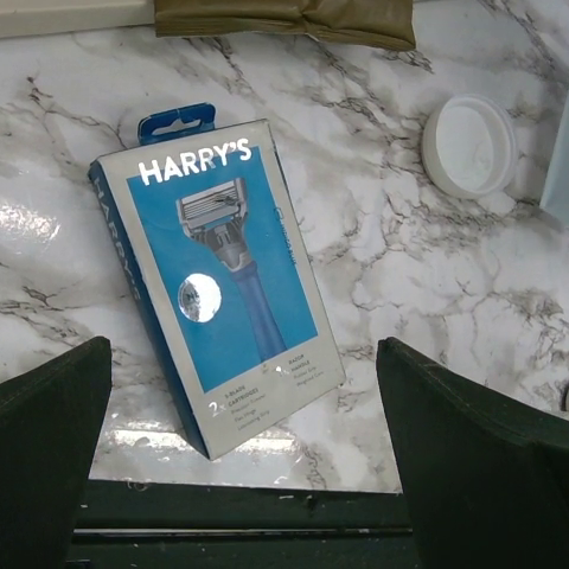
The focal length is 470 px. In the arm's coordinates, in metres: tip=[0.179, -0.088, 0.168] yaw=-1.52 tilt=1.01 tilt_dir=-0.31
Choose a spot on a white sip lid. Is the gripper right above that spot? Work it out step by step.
White sip lid: pixel (470, 153)
Spot straight below the gripper: (129, 328)
Gap right in the image ≈ 0.297 m
Gap up in the image ≈ 0.150 m
Image right, in the arm's axes = (cos(yaw), sin(yaw)) = (cos(-1.52), sin(-1.52)) = (0.051, -0.999)
Image up, in the arm's axes = (-sin(yaw), cos(yaw)) = (0.999, 0.051)
Move = gap right × image right + gap up × image up = 0.297 × (0.051, -0.999) + 0.150 × (0.999, 0.051) = (0.165, -0.289) m
New position = tip + move = (0.179, -0.088) + (0.165, -0.289) = (0.344, -0.377) m
Distance to move = √(0.165² + (-0.289)²) = 0.333 m
Lined up (within 0.02 m)? 0.333 ≥ 0.02, so no
